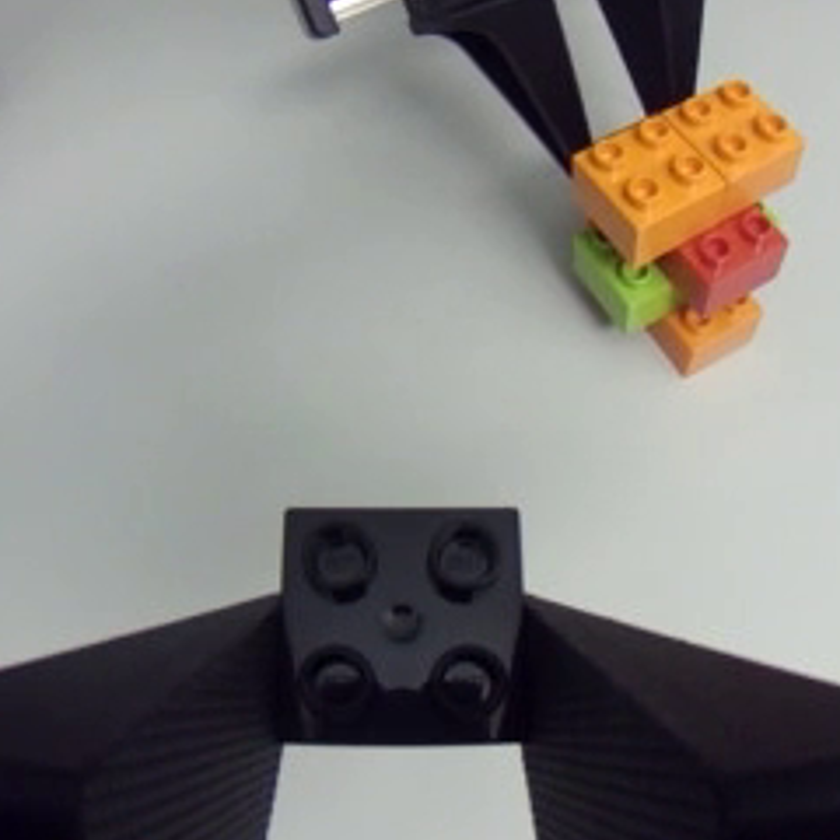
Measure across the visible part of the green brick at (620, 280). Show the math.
Actual span ≈ 3.5 cm
Edges: (578, 238), (657, 317)
Apparent span = √((657 - 578)² + (317 - 238)²) = 112 px
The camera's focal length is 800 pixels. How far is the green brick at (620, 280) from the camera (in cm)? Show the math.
Distance from the camera = focal length × actual span / apparent span = 800 × 3.5 / 112 = 25.0 cm
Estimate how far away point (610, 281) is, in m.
0.239
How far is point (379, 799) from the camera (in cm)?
20.7
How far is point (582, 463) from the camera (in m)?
0.250
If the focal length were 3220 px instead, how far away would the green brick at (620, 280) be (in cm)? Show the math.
Distance from the camera = focal length × actual span / apparent span = 3220 × 3.5 / 112 = 100.6 cm
